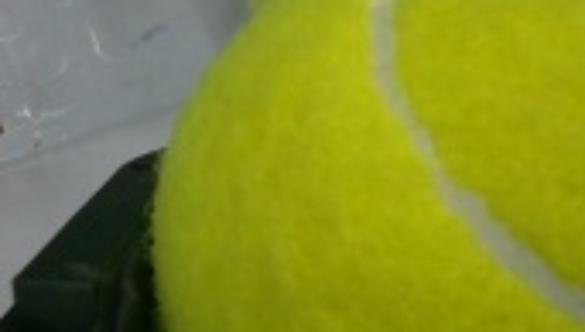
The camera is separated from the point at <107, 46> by 316 millimetres.
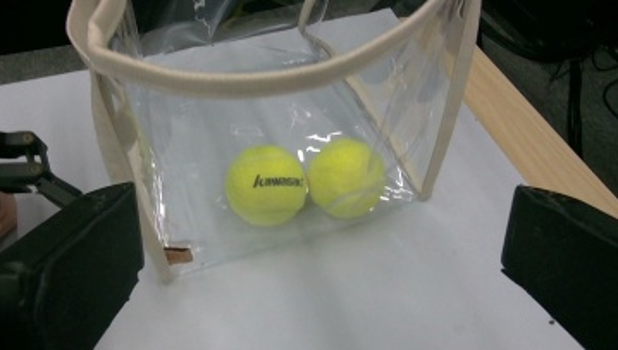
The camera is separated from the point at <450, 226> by 345 millimetres.
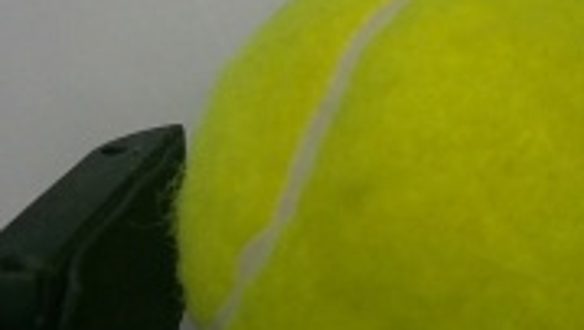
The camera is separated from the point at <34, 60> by 132 millimetres.
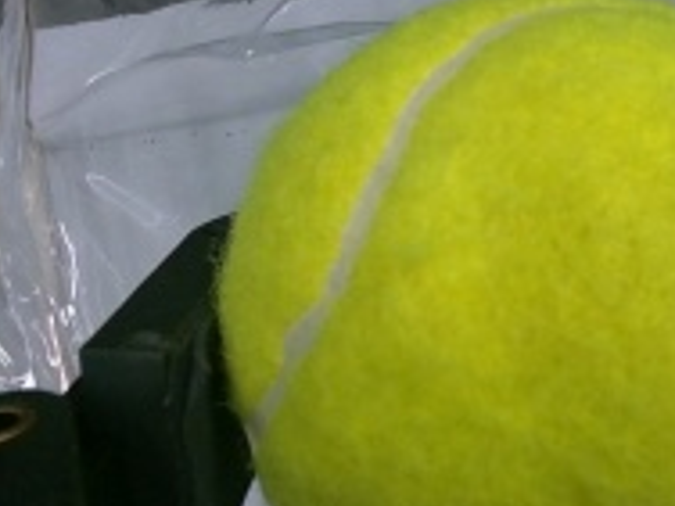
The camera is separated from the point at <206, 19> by 391 millimetres.
